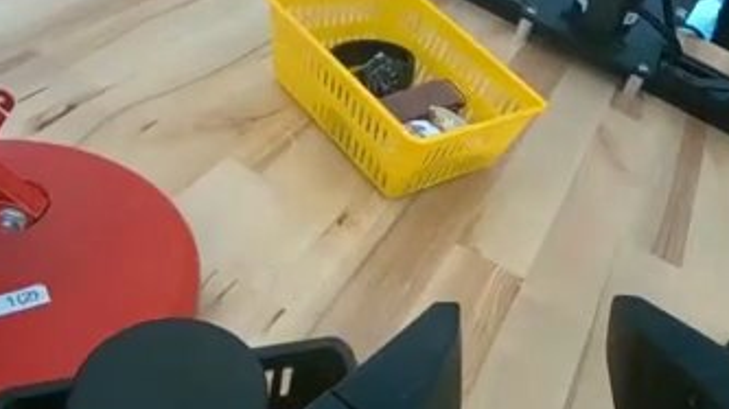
Prompt: Which one is deeper in the image, point <303, 250> or point <167, 296>?
Response: point <303, 250>

Prompt: Has point <491, 287> got more than 20 centimeters of space between it and the camera?
Response: yes

Prompt: What's the depth to point <688, 291>, in centimeters?
Response: 41.5 centimeters

Prompt: What distance is there between point <5, 110> and point <307, 381>, in centimeters?
Response: 13.8 centimeters

Prompt: At what distance from the camera does point <294, 121> appear, in centimeters?
Response: 44.5 centimeters

Prompt: the depth at point <5, 110>, in centimeters?
Response: 25.8 centimeters

Prompt: How far from the camera would you say point <307, 381> is, in centimeters?
Response: 26.7 centimeters

Prompt: how far is it point <294, 121> to point <167, 296>
Give it in centimeters.
Response: 17.5 centimeters

